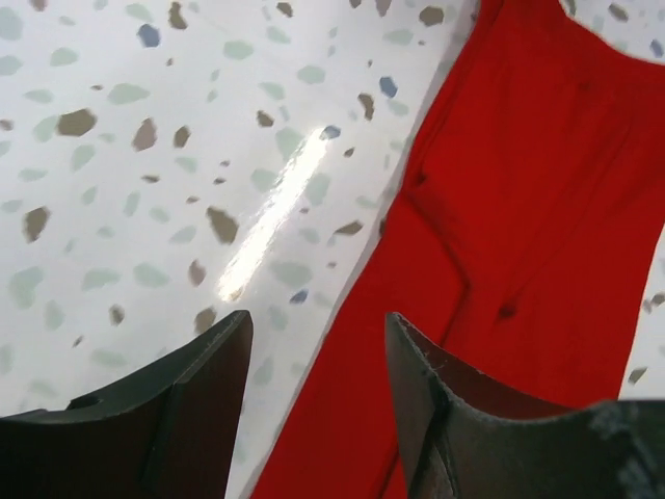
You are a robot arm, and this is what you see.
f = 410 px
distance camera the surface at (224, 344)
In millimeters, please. 110 mm.
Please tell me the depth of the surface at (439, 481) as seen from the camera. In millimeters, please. 73 mm.
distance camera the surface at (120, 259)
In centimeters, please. 22.9 cm.
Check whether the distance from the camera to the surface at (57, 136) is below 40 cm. Yes.
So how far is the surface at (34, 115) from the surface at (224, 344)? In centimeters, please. 21.3 cm.
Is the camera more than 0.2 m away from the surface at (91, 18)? Yes.
